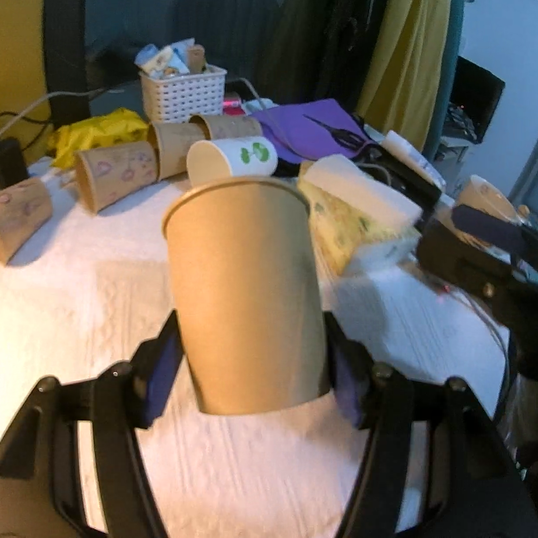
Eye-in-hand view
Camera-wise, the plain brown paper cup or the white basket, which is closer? The plain brown paper cup
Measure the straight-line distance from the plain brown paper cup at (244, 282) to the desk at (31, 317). 21.0 cm
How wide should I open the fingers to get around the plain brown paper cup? 5.6 cm
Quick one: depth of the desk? 17.2 cm
